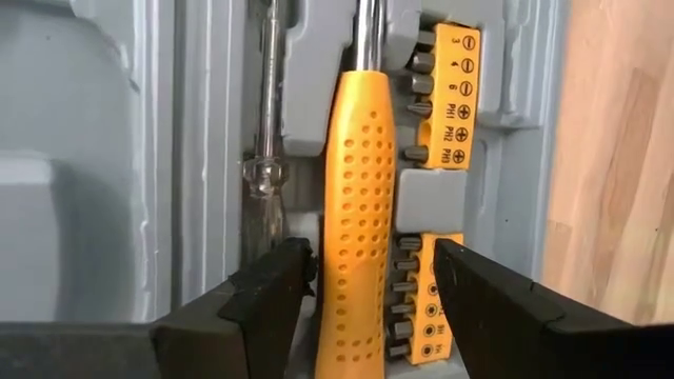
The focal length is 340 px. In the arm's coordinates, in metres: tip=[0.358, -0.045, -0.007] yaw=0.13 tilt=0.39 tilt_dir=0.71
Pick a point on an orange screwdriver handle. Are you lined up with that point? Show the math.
Orange screwdriver handle: at (358, 212)
Where the gripper would land: (371, 252)
Error right in the image ≈ -0.007 m
Error up in the image ≈ 0.015 m
Image right, in the arm's axes = (cos(yaw), sin(yaw)) = (cos(0.13), sin(0.13)) = (0.992, 0.130)
Image up, in the arm's axes = (-sin(yaw), cos(yaw)) = (-0.130, 0.992)
Move = error right * image right + error up * image up = -0.007 * (0.992, 0.130) + 0.015 * (-0.130, 0.992) = (-0.009, 0.014) m
Target = tip + move = (0.358, -0.045) + (-0.009, 0.014) = (0.349, -0.031) m
Distance to move = sqrt((-0.009)^2 + 0.014^2) = 0.017 m
Lined up (within 0.02 m)? 0.017 < 0.02, so yes
